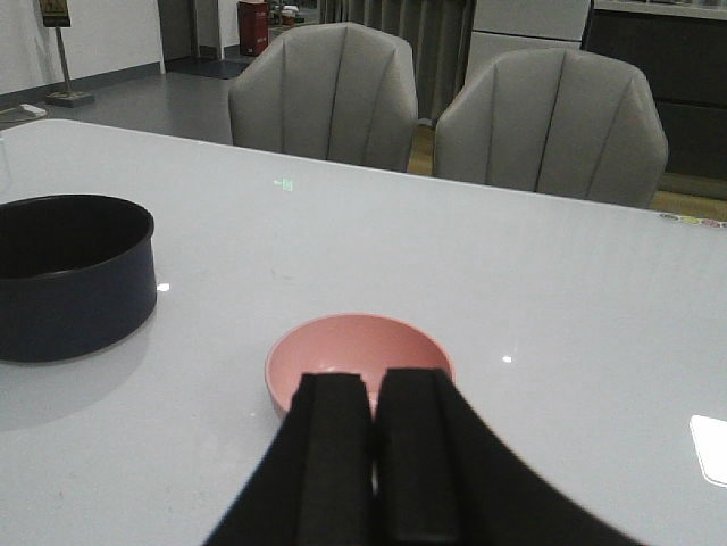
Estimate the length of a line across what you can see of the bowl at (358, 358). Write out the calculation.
Physical size ≈ 13.6 cm
Opposite edges: (264, 367), (449, 360)
Apparent size = √((449 - 264)² + (367 - 360)²) = 185 px
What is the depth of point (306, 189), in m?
0.86
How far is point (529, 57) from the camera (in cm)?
126.3
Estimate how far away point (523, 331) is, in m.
0.55
